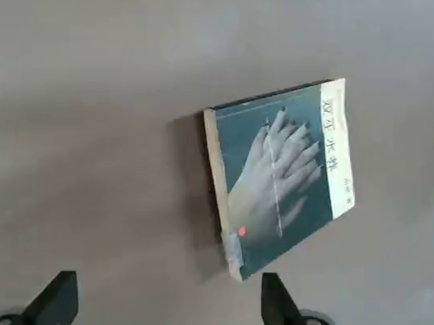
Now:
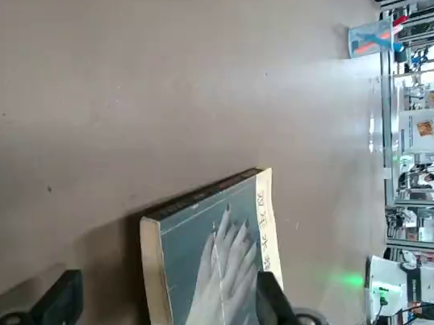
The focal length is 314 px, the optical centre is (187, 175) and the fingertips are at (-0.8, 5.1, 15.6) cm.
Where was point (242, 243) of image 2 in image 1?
[300, 139]
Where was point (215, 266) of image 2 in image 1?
[267, 150]
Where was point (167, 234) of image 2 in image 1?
[220, 119]
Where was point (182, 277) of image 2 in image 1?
[235, 150]
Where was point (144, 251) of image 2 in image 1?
[207, 130]
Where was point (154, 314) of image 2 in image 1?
[213, 166]
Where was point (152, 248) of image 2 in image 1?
[211, 128]
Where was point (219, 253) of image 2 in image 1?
[272, 142]
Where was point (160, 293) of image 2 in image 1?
[217, 157]
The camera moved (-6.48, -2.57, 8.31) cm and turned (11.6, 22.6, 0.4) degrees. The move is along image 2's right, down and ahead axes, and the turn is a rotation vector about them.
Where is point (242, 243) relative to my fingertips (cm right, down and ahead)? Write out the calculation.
In image 1: (300, 139)
Lens distortion: small
Corrected for the turn = (300, 139) rotated by (-11.6, -22.6, -0.4) degrees = (171, 204)
Shift in x = 171 - 242 = -71 px
Pixels from centre = 171 - 187 = -16 px
Depth = (focal length · move right - pixels from centre · move ahead) / shift = (314 · (-6.48) - (-16) · 8.31) / (-71) = (-2034.72 - (-132.96)) / (-71) = -1901.76 / (-71) = 26.8 cm
Right of the camera = (x - centre x) · depth / focal length = (242 - 187) · 26.8 / 314 = 4.7 cm
Down from the camera = (y - centre y) · depth / focal length = (243 - 175) · 26.8 / 314 = 5.8 cm
Offset = (right, down, depth) - fingertips = (4.7, 5.8, 26.8) - (-0.8, 5.1, 15.6) = (5.5, 0.7, 11.2) cm
If I closed now, would that point be between the fingertips? no
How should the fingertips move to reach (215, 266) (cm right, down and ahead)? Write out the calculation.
In image 1: (267, 150)
Lens distortion: small
Corrected for the turn = (267, 150) rotated by (-11.6, -22.6, -0.4) degrees = (141, 214)
Shift in x = 141 - 215 = -74 px
Pixels from centre = 141 - 187 = -46 px
Depth = (focal length · move right - pixels from centre · move ahead) / shift = (314 · (-6.48) - (-46) · 8.31) / (-74) = (-2034.72 - (-382.26)) / (-74) = -1652.46 / (-74) = 22.3 cm
Right of the camera = (x - centre x) · depth / focal length = (215 - 187) · 22.3 / 314 = 2.0 cm
Down from the camera = (y - centre y) · depth / focal length = (266 - 175) · 22.3 / 314 = 6.5 cm
Offset = (right, down, depth) - fingertips = (2.0, 6.5, 22.3) - (-0.8, 5.1, 15.6) = (2.8, 1.4, 6.7) cm
If I closed now, would that point be between the fingertips? no
